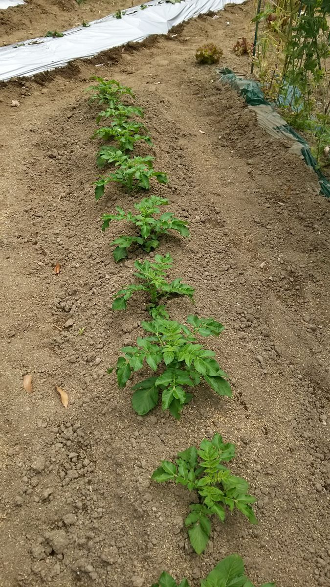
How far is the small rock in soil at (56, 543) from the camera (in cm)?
172.7
